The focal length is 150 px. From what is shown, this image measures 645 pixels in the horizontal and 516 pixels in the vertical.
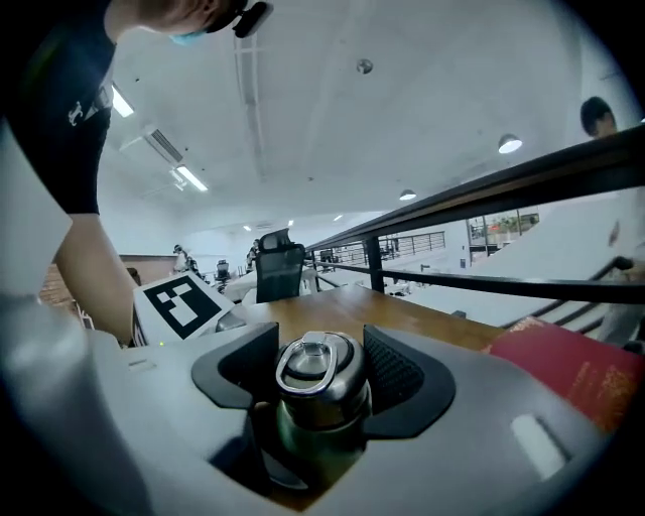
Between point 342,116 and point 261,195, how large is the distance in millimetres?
3022

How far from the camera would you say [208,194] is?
12.448ft

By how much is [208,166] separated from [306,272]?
3811 millimetres

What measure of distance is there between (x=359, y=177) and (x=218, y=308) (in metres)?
5.17

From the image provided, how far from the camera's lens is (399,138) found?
290.1cm

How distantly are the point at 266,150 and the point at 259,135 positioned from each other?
25.28 inches

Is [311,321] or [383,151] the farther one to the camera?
[383,151]

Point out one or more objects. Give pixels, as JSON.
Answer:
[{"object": "ringed metal lid", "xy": [315, 363]}]

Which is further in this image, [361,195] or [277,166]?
[361,195]

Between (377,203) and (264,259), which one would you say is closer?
(264,259)

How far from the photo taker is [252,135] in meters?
2.39

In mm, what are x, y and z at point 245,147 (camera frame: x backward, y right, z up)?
(-2693, -1660, 2266)

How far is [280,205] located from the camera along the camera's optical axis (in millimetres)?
4472

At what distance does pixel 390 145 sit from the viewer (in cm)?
316.5

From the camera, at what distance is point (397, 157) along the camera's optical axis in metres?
3.63

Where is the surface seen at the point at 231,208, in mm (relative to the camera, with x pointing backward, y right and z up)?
(-4151, -2783, 1365)

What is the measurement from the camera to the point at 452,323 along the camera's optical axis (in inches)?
9.58

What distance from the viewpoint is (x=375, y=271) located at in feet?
2.26
